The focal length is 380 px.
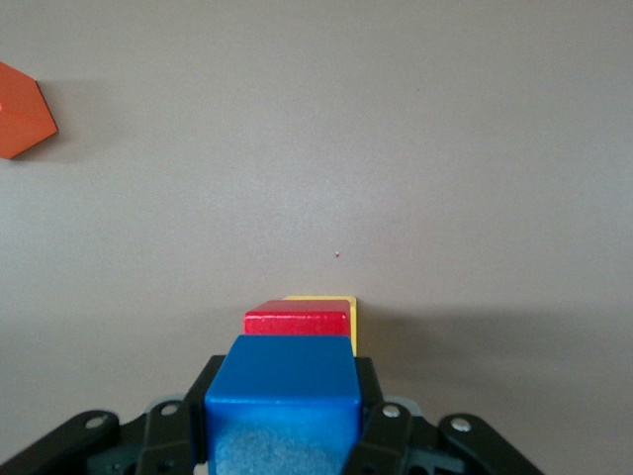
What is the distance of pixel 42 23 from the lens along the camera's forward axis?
0.31 m

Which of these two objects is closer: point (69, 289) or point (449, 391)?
point (449, 391)

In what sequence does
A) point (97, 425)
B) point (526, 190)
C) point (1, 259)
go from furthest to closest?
point (1, 259) → point (526, 190) → point (97, 425)

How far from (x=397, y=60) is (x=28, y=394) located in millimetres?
383

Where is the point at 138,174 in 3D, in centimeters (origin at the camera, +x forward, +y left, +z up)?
(29.6, 14.0, 5.0)

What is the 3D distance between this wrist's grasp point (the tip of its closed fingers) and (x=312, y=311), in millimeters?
32

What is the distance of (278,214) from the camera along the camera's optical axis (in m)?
0.28

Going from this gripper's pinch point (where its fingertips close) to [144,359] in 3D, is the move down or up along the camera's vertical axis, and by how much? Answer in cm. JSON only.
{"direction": "down", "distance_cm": 3.2}

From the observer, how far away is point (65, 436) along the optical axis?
102mm

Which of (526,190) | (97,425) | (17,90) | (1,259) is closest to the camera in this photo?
(97,425)

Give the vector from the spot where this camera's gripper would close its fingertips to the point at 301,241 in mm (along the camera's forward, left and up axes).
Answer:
(116, 2, 58)

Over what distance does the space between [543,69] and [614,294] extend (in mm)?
161

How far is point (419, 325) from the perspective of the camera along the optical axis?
26.7cm

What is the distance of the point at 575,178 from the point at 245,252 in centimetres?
23.6

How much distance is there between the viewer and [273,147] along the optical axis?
28.4cm

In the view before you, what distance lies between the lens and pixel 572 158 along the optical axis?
0.26 metres

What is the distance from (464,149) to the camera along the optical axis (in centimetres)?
26.8

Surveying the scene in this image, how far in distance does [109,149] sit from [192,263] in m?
0.11

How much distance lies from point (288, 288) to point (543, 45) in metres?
0.25

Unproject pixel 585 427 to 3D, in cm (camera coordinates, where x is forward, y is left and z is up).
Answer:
(25.2, -17.7, -12.6)

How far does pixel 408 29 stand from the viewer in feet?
0.90

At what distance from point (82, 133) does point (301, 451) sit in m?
0.30

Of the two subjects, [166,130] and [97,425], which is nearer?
[97,425]

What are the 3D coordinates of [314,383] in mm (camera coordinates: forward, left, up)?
(131, 2, -49)

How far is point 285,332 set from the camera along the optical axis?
0.18m

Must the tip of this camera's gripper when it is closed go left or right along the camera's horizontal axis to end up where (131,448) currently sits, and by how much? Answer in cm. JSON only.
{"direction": "left", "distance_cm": 4.2}

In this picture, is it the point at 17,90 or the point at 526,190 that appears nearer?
the point at 526,190
